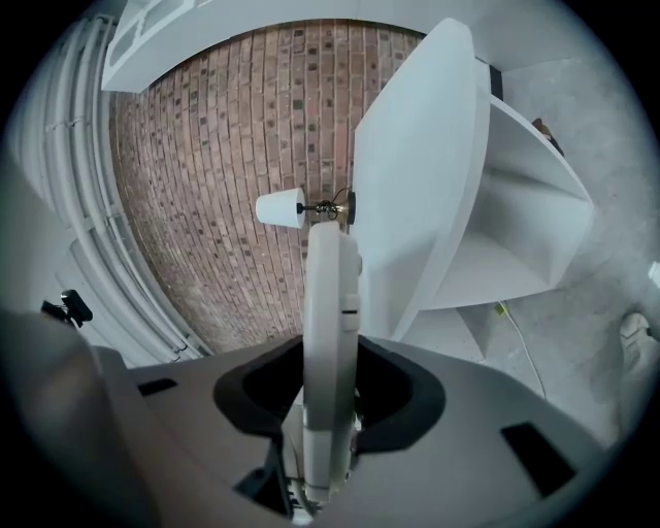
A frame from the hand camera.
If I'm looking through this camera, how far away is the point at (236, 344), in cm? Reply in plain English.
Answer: The depth at the point at (236, 344) is 149.6 centimeters.
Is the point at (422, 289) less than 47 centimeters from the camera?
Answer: yes
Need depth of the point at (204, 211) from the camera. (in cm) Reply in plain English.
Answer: The point at (204, 211) appears at a camera distance of 69.9 centimeters.
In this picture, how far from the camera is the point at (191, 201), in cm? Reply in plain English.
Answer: The distance between the lens and the point at (191, 201) is 66.1 centimeters.
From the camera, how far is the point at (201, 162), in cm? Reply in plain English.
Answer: From where the picture was taken, the point at (201, 162) is about 55.7 centimeters away.
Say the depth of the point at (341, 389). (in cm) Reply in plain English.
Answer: The camera's distance to the point at (341, 389) comes out to 7.0 centimeters.
